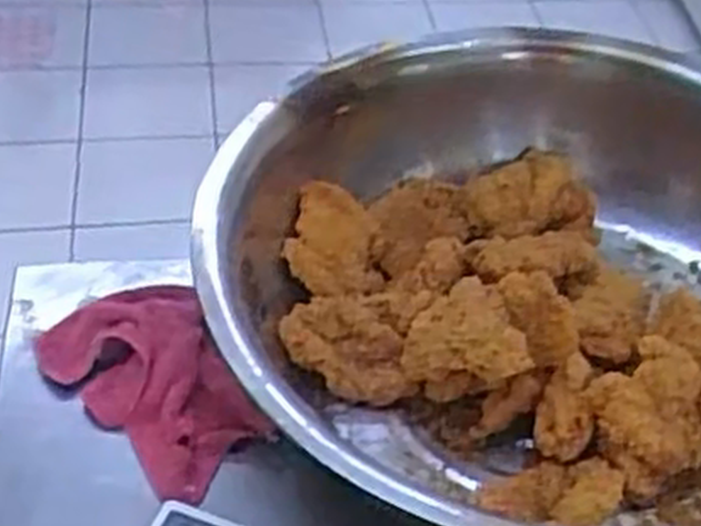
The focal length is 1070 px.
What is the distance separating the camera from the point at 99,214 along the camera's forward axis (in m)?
2.715

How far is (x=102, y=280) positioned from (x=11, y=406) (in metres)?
0.159

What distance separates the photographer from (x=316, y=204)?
36.95 inches

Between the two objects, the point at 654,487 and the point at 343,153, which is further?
the point at 343,153

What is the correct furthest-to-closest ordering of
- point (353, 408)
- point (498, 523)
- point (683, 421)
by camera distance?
point (353, 408) > point (683, 421) > point (498, 523)

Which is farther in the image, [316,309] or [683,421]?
[316,309]

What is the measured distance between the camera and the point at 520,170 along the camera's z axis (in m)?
1.006

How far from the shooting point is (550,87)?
996mm

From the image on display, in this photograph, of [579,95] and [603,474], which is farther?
[579,95]

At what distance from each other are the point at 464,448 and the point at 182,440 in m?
0.218

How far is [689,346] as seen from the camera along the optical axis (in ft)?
2.694

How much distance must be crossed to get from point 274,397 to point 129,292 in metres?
0.285

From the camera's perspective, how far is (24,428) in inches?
33.35

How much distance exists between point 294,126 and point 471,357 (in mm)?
282

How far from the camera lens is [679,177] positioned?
0.951 m

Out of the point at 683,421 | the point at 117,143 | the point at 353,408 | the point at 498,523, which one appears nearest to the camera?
the point at 498,523

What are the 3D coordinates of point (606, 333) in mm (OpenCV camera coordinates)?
(215, 59, 885)

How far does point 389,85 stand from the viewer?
0.997m

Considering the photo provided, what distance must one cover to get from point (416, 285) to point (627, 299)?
7.38 inches

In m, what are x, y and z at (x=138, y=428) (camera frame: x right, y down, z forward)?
(-0.165, 0.129, 0.840)

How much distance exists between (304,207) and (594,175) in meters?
0.273

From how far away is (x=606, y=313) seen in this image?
90.0 cm

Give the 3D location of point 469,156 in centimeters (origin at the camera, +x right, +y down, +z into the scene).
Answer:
(11.2, -10.0, 101.1)
